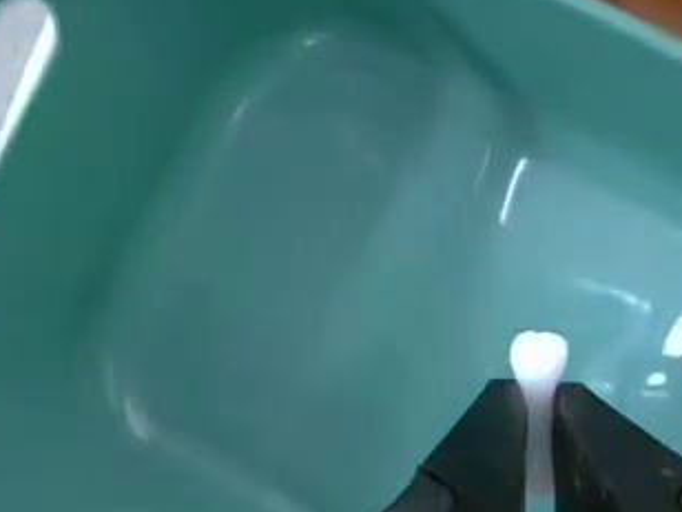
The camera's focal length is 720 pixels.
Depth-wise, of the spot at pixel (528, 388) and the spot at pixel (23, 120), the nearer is the spot at pixel (528, 388).
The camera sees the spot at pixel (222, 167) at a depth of 18.7 cm.
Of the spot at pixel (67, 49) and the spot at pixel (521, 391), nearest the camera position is the spot at pixel (521, 391).
